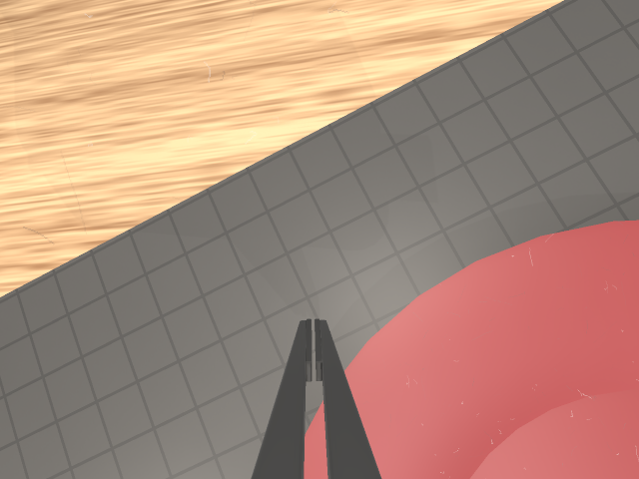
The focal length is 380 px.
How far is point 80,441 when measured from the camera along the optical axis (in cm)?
14.8

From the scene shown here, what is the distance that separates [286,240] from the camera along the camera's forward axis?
147 mm

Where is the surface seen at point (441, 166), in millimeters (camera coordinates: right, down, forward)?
(46, -28, 143)

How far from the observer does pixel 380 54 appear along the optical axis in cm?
15.3

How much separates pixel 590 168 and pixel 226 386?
0.509ft

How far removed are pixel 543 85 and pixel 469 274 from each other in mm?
80

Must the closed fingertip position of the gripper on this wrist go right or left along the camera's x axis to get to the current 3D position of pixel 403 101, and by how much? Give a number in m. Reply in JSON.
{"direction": "right", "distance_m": 0.035}

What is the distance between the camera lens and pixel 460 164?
14.2 cm

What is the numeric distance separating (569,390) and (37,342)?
20.0 centimetres

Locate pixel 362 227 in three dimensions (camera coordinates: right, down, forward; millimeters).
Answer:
(17, -5, 144)

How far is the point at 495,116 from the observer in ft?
0.47

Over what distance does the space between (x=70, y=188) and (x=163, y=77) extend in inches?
2.49

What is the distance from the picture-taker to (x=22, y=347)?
157mm

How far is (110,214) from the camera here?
0.16 metres

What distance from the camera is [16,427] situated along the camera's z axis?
153mm

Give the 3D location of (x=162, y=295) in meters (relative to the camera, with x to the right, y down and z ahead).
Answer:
(-0.063, 0.023, 0.152)

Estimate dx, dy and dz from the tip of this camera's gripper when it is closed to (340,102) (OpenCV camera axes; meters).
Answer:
(0.011, -0.086, 0.019)

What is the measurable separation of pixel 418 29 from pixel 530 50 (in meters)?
0.04

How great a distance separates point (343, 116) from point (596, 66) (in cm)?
9.4

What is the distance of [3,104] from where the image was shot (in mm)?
177

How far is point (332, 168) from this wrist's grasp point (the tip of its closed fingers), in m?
0.06
